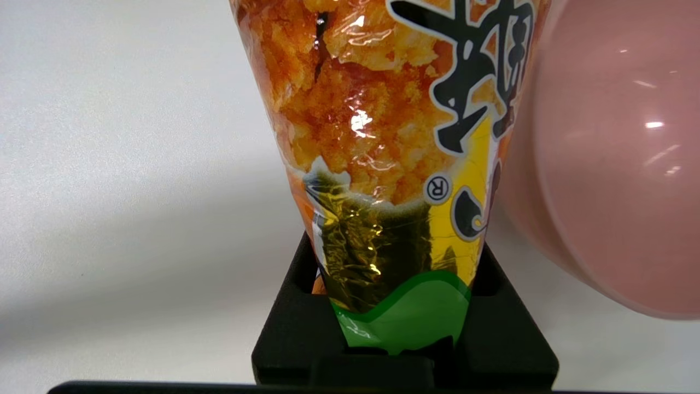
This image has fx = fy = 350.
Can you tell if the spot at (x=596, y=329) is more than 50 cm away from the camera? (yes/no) no
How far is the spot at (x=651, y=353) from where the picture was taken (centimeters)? roughly 31 cm
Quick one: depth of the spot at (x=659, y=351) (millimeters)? roughly 317 mm
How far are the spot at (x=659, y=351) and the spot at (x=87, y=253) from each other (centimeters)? roughly 45 cm
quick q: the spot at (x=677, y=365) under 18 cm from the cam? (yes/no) no
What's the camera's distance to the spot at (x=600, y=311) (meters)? roughly 0.30 m
